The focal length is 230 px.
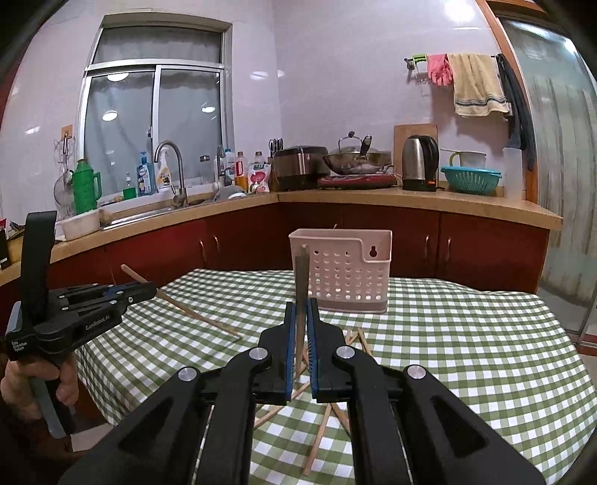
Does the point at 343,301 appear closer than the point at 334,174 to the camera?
Yes

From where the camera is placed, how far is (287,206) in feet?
3.41

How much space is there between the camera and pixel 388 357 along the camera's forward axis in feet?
0.96

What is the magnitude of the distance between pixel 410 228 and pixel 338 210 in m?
0.29

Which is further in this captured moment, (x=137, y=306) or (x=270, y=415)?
(x=137, y=306)

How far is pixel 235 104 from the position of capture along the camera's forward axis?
136.0 centimetres

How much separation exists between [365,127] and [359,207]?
761 mm

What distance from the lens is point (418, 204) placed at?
61.3 cm

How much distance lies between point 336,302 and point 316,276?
0.204 feet

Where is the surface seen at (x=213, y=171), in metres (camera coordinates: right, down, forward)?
(-0.591, -0.547, 1.412)

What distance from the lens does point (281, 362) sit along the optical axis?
74mm

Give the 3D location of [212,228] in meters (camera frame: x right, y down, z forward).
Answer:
(-0.344, -0.092, 0.848)

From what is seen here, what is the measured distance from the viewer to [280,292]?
522mm

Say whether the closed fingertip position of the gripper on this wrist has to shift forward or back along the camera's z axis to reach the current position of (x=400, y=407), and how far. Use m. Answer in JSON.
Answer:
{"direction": "back", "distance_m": 0.074}

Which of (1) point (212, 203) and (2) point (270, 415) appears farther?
(1) point (212, 203)

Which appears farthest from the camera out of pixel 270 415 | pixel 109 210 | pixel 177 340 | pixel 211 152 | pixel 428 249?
pixel 211 152

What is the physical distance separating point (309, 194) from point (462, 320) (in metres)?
0.74

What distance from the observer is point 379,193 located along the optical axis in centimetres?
71.2

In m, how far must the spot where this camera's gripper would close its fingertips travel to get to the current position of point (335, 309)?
0.32

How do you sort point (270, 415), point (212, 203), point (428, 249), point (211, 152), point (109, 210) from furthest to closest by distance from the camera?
point (211, 152) → point (109, 210) → point (212, 203) → point (428, 249) → point (270, 415)

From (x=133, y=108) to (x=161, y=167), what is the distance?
0.53 meters

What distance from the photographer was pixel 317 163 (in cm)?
113.5

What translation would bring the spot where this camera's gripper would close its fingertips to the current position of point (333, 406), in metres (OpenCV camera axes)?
(0.037, 0.143, 0.090)

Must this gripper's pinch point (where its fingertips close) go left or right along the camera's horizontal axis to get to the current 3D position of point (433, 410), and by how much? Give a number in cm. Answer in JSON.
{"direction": "right", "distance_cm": 3.5}

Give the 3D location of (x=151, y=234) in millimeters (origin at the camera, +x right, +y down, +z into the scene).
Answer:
(-515, -59, 671)

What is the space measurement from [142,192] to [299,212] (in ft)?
3.02

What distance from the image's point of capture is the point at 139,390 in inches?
8.93
